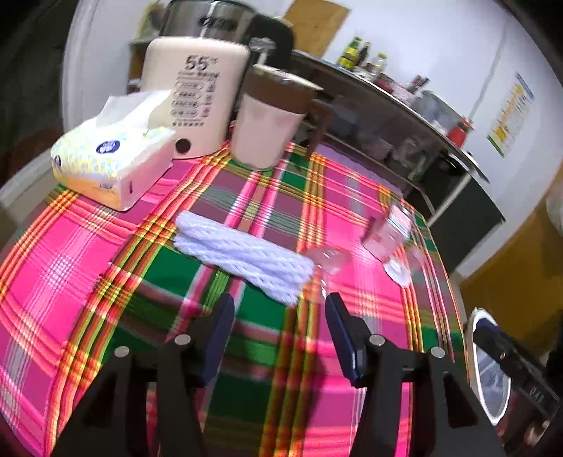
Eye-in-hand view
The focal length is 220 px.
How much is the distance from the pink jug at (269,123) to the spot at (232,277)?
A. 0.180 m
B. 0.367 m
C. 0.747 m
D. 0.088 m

A

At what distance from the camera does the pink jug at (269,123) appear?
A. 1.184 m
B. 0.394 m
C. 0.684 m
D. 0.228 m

D

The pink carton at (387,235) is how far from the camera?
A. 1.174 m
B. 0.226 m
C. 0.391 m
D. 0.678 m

B

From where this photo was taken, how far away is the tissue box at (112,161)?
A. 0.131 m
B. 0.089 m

A

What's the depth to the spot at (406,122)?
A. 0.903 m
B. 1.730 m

A

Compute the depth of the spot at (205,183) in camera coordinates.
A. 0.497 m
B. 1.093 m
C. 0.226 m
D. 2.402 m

C

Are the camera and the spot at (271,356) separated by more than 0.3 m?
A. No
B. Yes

A

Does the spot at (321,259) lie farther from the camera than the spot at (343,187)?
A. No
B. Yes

A

